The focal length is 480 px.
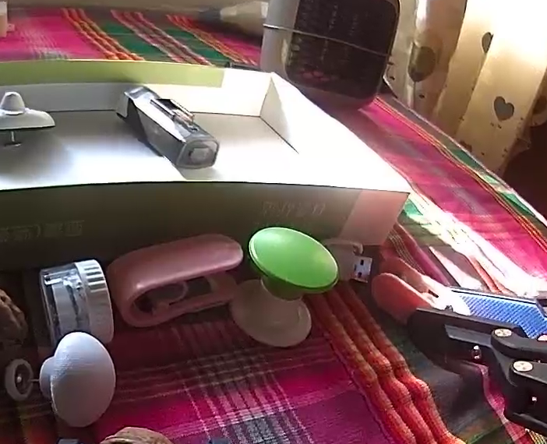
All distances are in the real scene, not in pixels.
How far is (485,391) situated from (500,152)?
0.91m

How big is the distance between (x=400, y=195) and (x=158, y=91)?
163mm

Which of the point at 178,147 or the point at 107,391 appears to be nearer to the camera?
the point at 107,391

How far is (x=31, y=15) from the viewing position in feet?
1.59

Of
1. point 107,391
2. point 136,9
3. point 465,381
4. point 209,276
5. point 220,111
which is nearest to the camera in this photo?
point 107,391

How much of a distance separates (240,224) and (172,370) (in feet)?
0.23

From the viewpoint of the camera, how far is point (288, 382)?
6.31 inches

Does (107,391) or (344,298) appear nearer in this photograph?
(107,391)

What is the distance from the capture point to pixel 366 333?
0.20 meters

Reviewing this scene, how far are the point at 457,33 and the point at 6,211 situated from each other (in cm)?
61.6

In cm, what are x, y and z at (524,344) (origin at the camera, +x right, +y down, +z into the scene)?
(9.2, 3.7, 15.3)

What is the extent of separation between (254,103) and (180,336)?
0.22 metres

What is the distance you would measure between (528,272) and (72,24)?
1.639 ft

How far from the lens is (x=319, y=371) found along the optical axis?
0.559ft

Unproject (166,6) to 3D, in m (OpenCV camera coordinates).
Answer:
(-0.131, -0.315, 0.634)

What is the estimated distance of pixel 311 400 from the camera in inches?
6.21

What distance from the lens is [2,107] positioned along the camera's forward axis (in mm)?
214

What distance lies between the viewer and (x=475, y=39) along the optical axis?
2.765 feet

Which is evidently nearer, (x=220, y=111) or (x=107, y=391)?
(x=107, y=391)

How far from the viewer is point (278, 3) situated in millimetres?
381

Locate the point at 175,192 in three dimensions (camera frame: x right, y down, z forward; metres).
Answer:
(-0.035, -0.011, 0.172)

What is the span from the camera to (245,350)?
0.544 feet

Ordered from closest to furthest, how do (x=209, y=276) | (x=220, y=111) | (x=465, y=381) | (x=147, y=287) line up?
(x=147, y=287) < (x=209, y=276) < (x=465, y=381) < (x=220, y=111)
